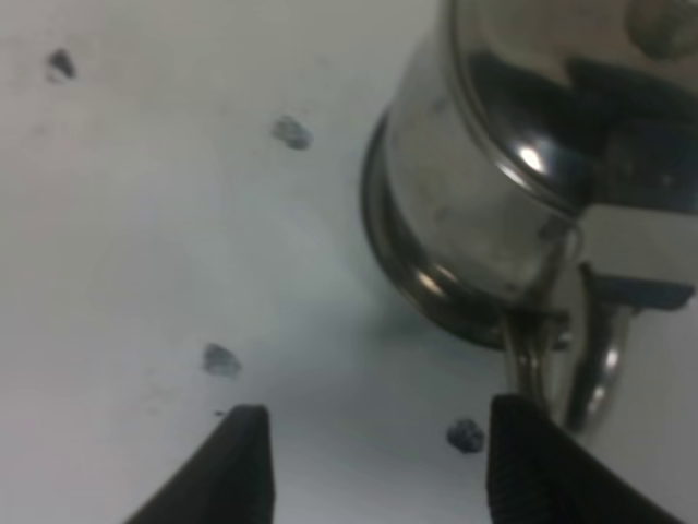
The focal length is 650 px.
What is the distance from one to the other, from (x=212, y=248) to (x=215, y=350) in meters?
0.031

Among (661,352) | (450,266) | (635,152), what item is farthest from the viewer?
(661,352)

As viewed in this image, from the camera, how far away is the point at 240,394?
0.185 metres

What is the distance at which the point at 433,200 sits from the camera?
5.56 inches

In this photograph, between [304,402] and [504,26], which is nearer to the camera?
[504,26]

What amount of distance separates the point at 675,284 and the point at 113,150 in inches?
6.39

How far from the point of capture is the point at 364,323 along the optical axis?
0.625ft

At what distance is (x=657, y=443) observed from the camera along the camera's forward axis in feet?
0.604

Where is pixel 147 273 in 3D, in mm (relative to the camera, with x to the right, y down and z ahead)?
(-58, 2, 193)

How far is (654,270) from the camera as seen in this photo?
4.13 inches

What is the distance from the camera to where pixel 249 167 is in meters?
0.202

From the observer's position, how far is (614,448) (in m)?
0.184

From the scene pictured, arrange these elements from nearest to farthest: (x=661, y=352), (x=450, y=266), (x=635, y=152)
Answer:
(x=635, y=152) < (x=450, y=266) < (x=661, y=352)

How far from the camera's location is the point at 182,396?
7.25 inches

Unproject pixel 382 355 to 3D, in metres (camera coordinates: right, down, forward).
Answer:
(0.010, 0.026, 0.188)

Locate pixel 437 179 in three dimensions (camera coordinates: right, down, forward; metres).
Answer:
(0.019, -0.018, 0.135)

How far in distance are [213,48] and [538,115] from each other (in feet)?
0.447

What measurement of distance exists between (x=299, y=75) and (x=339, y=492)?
0.127 metres

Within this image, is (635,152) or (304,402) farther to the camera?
(304,402)

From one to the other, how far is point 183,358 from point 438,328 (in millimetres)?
73

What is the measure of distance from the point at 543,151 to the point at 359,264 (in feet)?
0.308

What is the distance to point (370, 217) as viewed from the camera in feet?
0.627

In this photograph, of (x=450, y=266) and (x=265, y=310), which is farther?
(x=265, y=310)
